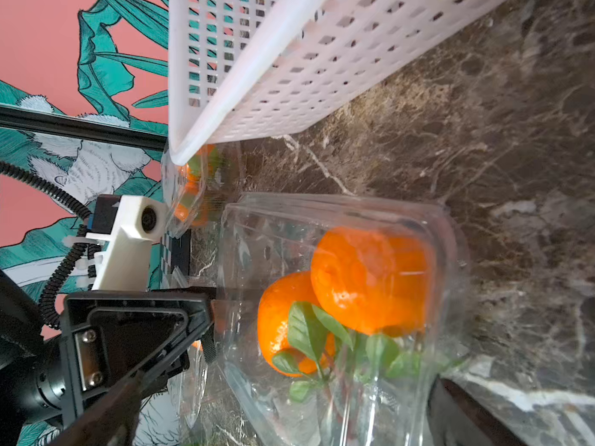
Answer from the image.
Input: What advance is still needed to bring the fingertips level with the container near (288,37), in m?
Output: 0.037
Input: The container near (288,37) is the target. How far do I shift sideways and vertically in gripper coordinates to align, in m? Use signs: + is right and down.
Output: [0.001, -0.097]
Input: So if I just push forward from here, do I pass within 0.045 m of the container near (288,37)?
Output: nope
